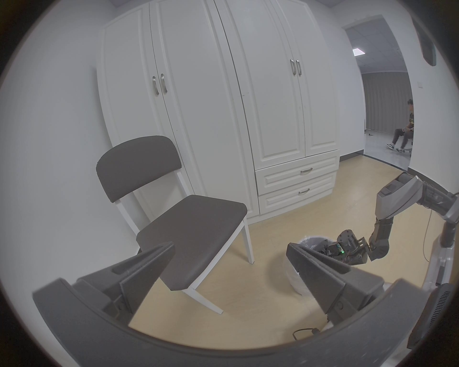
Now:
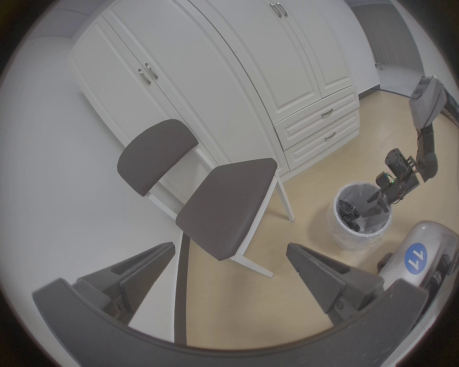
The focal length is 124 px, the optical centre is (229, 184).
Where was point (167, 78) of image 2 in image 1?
[175, 96]
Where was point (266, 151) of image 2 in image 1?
[242, 192]
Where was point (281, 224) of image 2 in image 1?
[240, 264]
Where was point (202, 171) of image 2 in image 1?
[177, 195]
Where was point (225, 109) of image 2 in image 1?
[216, 145]
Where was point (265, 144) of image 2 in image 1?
[242, 185]
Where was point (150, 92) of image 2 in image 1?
[155, 103]
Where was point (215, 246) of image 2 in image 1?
[170, 275]
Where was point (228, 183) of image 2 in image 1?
[198, 216]
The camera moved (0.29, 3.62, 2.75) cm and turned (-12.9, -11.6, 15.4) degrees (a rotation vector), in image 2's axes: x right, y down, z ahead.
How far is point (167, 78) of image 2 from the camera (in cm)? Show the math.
Match in image 1: (175, 96)
Lens distortion: too large to triangulate
Depth: about 45.1 cm
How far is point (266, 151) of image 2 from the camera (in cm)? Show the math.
Match in image 1: (242, 192)
Lens distortion: small
With the camera's turn undone = (242, 192) rotated by (12.9, 11.6, -15.4) degrees = (266, 156)
Parallax in y = 156 - 151 = 5 px, too small to triangulate
Depth: about 74.5 cm
